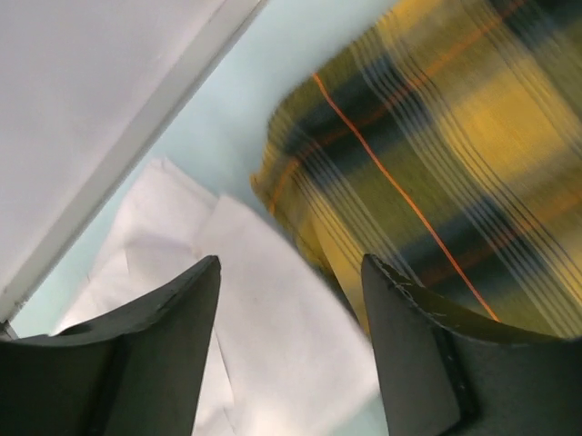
Question: What depth would a depth sensor at the camera report for the spot at pixel (221, 105)?
A: 46.0cm B: 13.6cm C: 25.0cm D: 7.4cm
Answer: C: 25.0cm

Question: What depth would a depth sensor at the camera report for the white shirt near (274, 318)?
A: 23.2cm B: 15.9cm
Answer: A: 23.2cm

Question: What depth would a depth sensor at the camera report for the spot at pixel (53, 207)?
A: 7.4cm B: 62.1cm C: 15.0cm D: 30.5cm
Answer: D: 30.5cm

Question: What depth would a depth sensor at the camera report for the spot at pixel (274, 137)?
A: 32.5cm B: 49.9cm C: 21.1cm D: 13.7cm
Answer: C: 21.1cm

Question: What depth would a depth sensor at the camera report for the spot at pixel (376, 64)?
A: 58.1cm B: 40.9cm C: 20.3cm D: 28.8cm
Answer: C: 20.3cm

Question: What depth would a depth sensor at the camera report for the spot at pixel (364, 382)?
A: 22.2cm B: 15.4cm
Answer: A: 22.2cm

